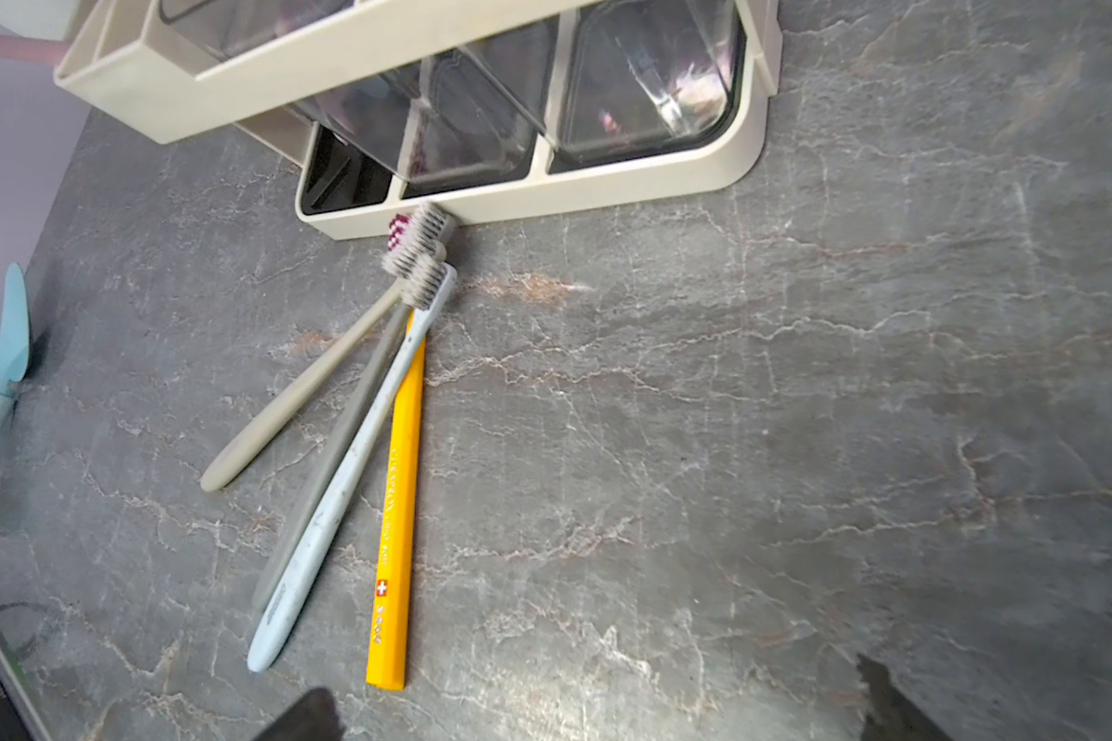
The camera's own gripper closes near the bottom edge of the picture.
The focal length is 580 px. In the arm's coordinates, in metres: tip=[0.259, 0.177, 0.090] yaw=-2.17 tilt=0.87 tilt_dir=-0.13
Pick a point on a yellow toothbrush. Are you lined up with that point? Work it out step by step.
Yellow toothbrush: at (387, 632)
Spot straight below the gripper: (732, 667)
Offset right in the picture ≈ -0.126 m
Offset up in the picture ≈ 0.004 m
Picture right, in the arm's axes = (cos(yaw), sin(yaw)) = (cos(-2.17), sin(-2.17)) = (-0.564, -0.826)
Picture up, in the arm's axes = (-sin(yaw), cos(yaw)) = (0.826, -0.564)
Move = offset right × picture right + offset up × picture up = -0.126 × (-0.564, -0.826) + 0.004 × (0.826, -0.564) = (0.074, 0.102) m
New position = tip + move = (0.259, 0.177) + (0.074, 0.102) = (0.333, 0.279) m
Distance to move = √(0.074² + 0.102²) = 0.126 m
Lined up (within 0.02 m)? 0.126 ≥ 0.02, so no
